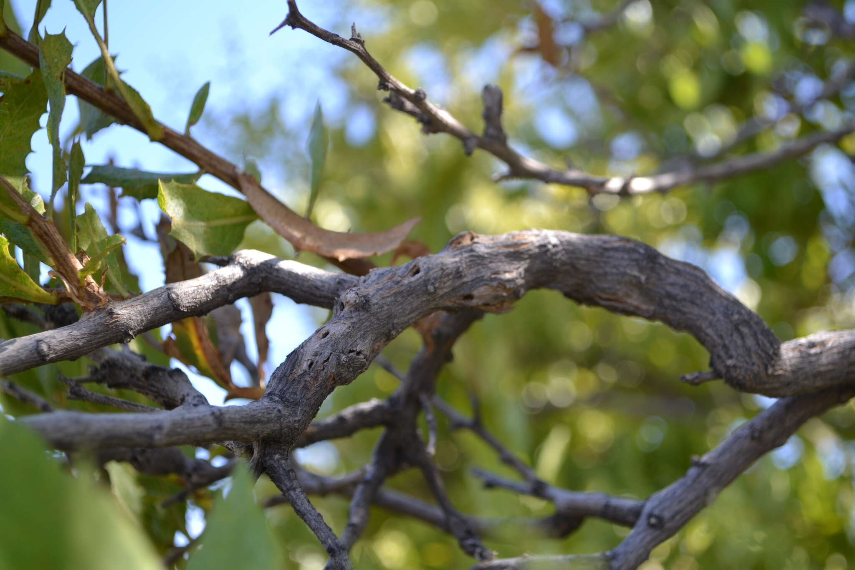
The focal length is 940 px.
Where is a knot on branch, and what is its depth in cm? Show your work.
Position in the image: (492, 114)
Endpoints: (490, 85), (497, 141)
Size in the image = √((497 - 490)² + (141 - 85)²) = 56 px
True size ≈ 1.7 cm
Depth = focal length × true size / size in the image = 940 × 1.7 / 56 = 28.5 cm
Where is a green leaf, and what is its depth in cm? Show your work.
Position in the image: (56, 95)
Endpoints: (49, 3), (52, 203)
Size in the image = √((52 - 49)² + (203 - 3)²) = 200 px
True size ≈ 4.5 cm
Depth = focal length × true size / size in the image = 940 × 4.5 / 200 = 21.1 cm
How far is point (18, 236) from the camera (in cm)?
21.7
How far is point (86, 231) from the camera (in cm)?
21.8
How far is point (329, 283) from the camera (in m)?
0.229
